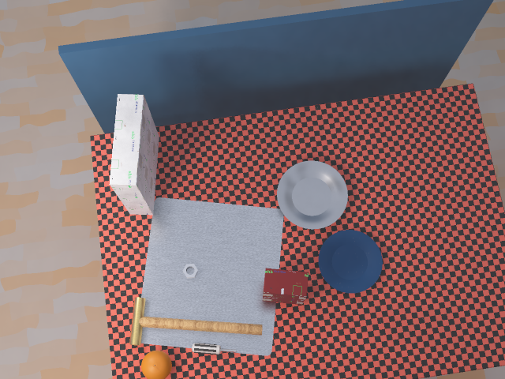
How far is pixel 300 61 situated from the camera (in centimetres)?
190.3

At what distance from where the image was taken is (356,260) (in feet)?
5.842

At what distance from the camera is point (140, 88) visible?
1.914 metres

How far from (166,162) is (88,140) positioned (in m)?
0.761

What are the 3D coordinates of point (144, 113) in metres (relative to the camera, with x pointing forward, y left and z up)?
(1.614, 0.240, 0.168)

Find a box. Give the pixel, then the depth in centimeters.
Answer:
[134,155], 156.6 centimeters

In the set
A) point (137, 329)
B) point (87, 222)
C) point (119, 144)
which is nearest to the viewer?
point (119, 144)

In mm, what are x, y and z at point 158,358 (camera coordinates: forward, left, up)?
(1663, 215, -383)

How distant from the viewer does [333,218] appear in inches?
70.58

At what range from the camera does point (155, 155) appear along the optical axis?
5.927 feet

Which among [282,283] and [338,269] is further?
[338,269]

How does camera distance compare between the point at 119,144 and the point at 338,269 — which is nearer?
the point at 119,144

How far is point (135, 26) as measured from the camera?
2636 mm

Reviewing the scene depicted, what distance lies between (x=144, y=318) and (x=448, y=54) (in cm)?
107.5

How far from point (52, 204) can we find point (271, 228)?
97.3 cm

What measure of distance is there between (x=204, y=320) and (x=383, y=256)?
46.2cm

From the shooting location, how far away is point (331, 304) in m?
1.756

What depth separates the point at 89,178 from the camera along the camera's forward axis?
8.149 feet
